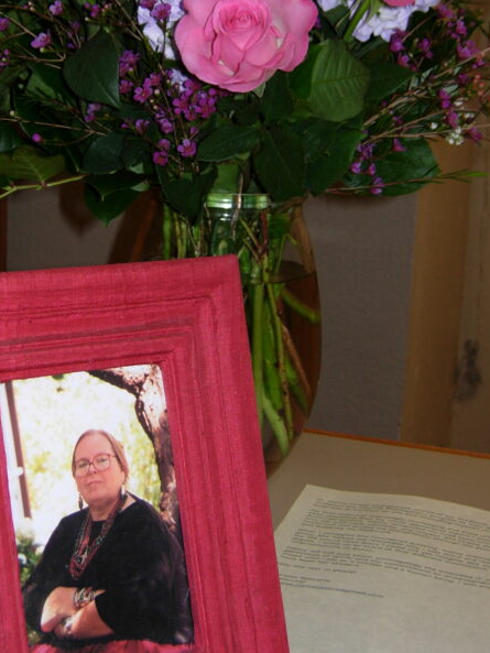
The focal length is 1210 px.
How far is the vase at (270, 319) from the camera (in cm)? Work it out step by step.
Edges: (165, 206), (288, 451)
True span ≈ 18.2 cm
Span in the image = √((288 − 165)² + (451 − 206)²) = 274 px
Depth = focal length × true span ÷ span in the image = 1210 × 18.2 ÷ 274 = 80.4 cm
